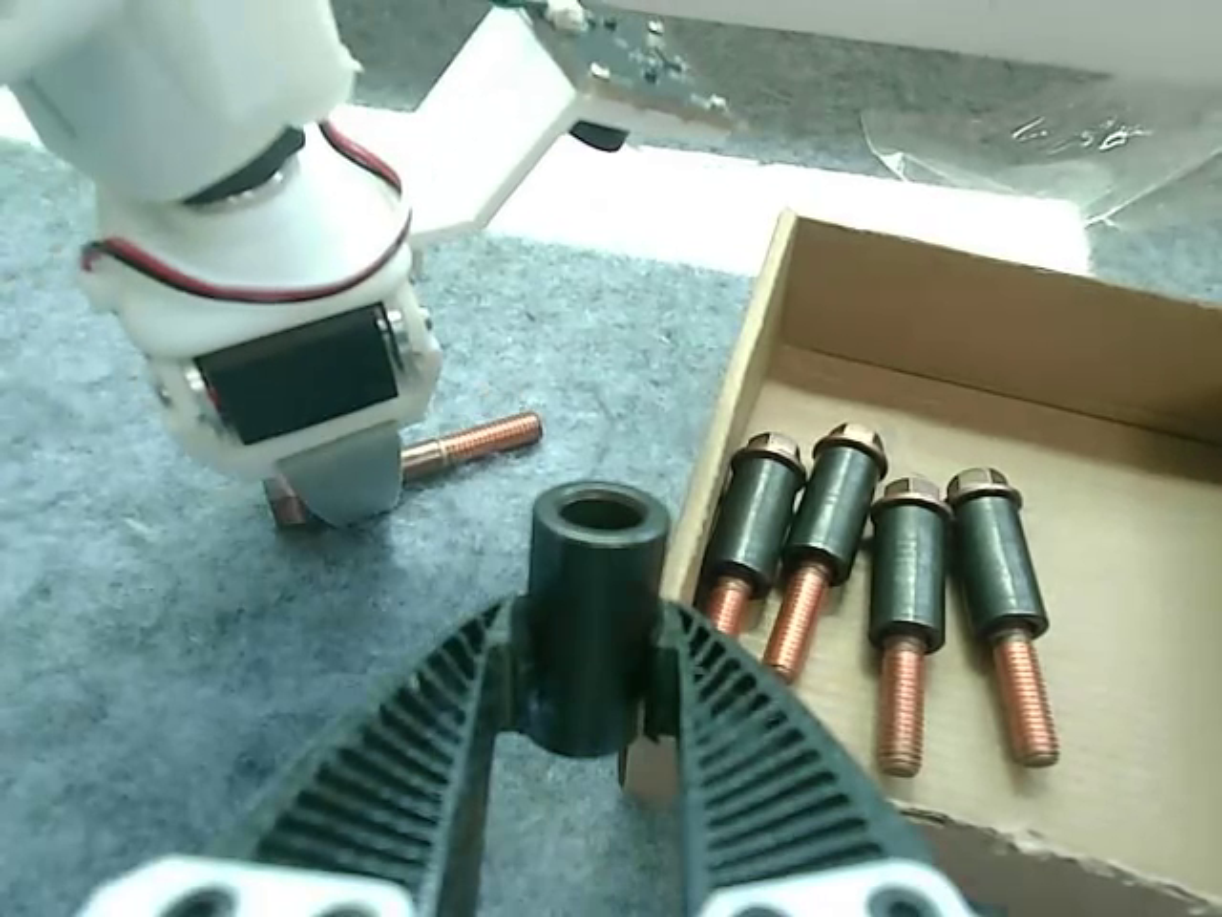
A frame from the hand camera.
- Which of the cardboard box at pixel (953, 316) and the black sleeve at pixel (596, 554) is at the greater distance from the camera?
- the cardboard box
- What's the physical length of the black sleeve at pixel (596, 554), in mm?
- approx. 40 millimeters
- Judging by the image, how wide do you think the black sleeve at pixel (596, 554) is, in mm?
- approx. 18 millimeters
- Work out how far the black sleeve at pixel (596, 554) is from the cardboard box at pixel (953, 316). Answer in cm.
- approx. 17.8 centimeters
